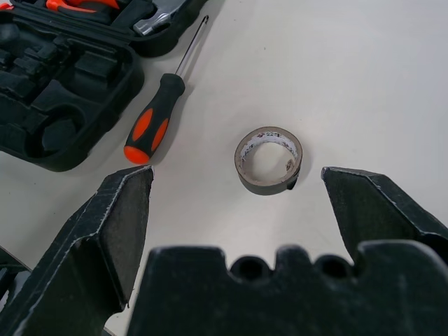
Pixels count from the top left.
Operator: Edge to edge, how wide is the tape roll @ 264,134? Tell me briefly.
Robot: About 48mm, judging by the image.
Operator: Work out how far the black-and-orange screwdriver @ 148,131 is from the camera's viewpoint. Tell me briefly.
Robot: About 230mm from the camera.
